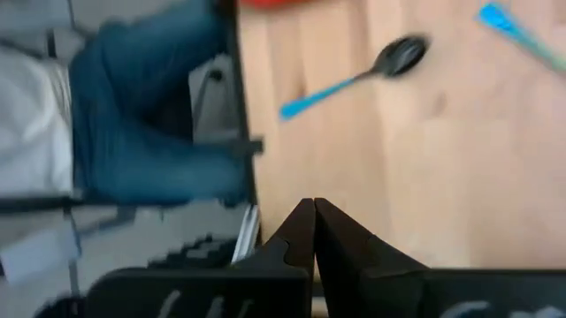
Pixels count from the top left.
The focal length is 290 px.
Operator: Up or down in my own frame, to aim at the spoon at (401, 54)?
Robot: up
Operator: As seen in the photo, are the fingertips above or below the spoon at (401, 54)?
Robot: below
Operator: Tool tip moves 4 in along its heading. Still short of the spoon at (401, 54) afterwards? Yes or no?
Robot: yes
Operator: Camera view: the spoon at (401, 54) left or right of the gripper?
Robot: right
